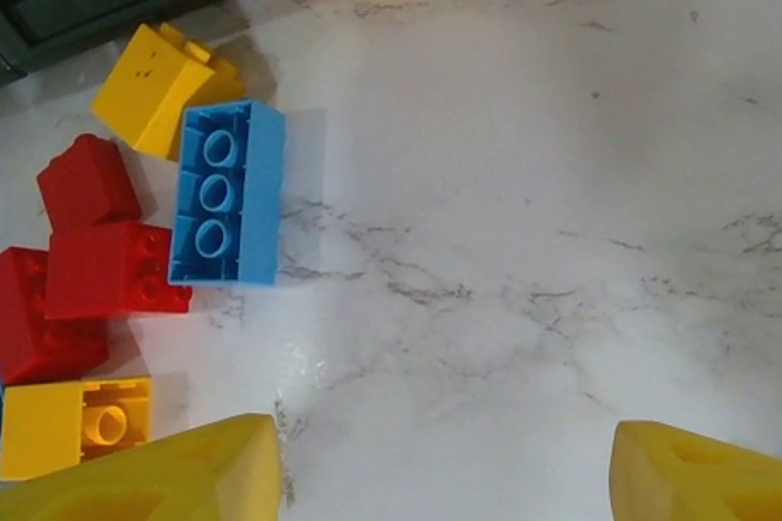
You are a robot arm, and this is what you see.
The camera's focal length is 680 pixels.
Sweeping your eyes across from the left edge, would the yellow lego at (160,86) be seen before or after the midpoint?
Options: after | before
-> before
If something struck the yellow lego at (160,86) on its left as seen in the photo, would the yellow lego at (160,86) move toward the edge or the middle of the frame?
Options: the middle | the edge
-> the middle
